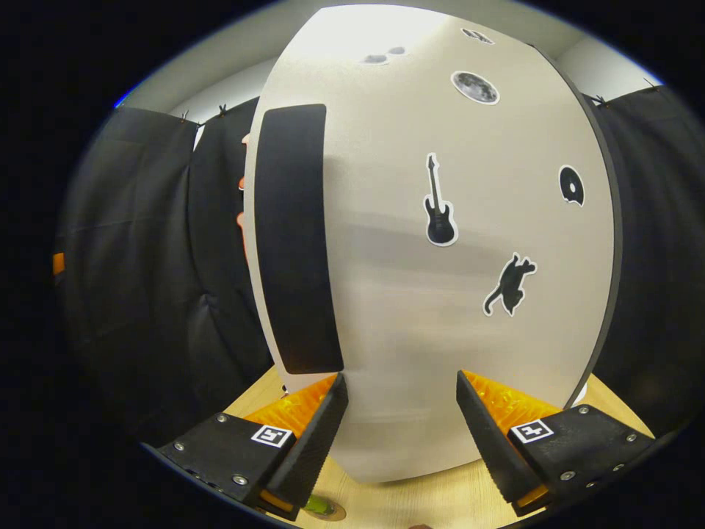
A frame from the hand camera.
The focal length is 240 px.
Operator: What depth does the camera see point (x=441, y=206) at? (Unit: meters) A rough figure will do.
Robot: 0.11 m
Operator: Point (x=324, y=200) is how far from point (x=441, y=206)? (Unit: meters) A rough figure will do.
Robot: 0.06 m
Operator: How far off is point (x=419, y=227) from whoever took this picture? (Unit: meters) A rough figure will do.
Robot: 0.12 m
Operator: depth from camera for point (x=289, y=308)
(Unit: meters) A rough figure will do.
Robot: 0.12 m
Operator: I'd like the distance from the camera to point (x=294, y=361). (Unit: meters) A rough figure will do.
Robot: 0.13 m
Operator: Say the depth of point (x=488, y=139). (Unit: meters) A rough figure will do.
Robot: 0.11 m
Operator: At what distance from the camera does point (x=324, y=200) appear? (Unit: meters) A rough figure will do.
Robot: 0.11 m
